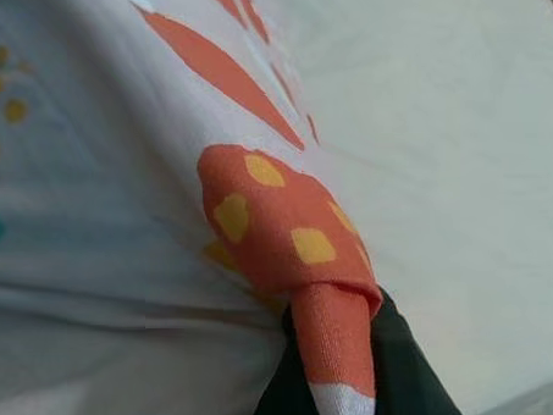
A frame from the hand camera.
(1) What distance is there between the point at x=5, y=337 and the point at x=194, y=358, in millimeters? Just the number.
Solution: 51
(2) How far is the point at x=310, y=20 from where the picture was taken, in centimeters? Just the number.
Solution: 66.6
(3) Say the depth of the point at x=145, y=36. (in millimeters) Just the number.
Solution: 106
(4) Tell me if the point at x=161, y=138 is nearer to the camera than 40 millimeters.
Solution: No
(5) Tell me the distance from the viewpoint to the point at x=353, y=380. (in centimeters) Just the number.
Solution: 6.4
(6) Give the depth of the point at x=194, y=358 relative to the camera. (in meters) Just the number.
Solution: 0.099
